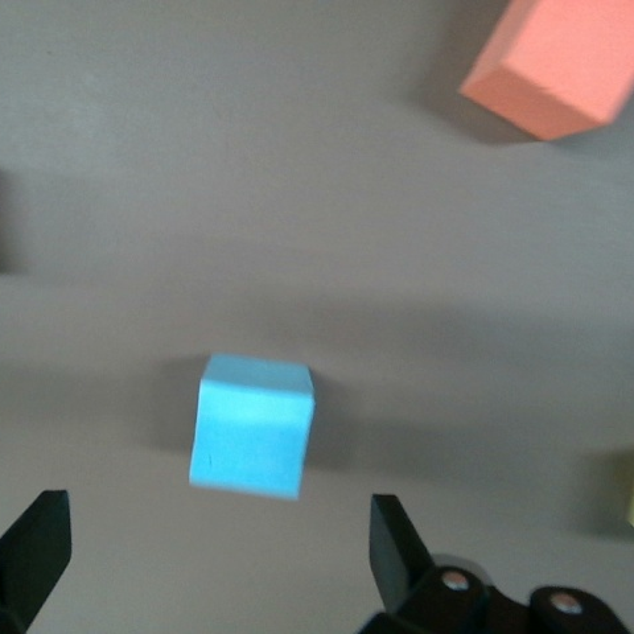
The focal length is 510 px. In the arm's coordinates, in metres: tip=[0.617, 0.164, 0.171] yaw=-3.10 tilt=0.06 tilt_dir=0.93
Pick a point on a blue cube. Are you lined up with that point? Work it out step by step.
Blue cube: at (256, 402)
Going straight down, the gripper lands at: (244, 393)
Offset right in the picture ≈ 0.007 m
Offset up in the picture ≈ -0.004 m
Picture right, in the arm's axes = (cos(yaw), sin(yaw)) = (cos(-3.10), sin(-3.10)) = (-0.999, -0.042)
Picture up, in the arm's axes = (-sin(yaw), cos(yaw)) = (0.042, -0.999)
Move = offset right * picture right + offset up * picture up = 0.007 * (-0.999, -0.042) + (-0.004) * (0.042, -0.999) = (-0.007, 0.004) m
Goal = tip + move = (0.617, 0.164) + (-0.007, 0.004) = (0.610, 0.168) m
Length of the move = sqrt((-0.007)^2 + 0.004^2) = 0.008 m
Lined up (within 0.02 m)? 0.008 < 0.02, so yes
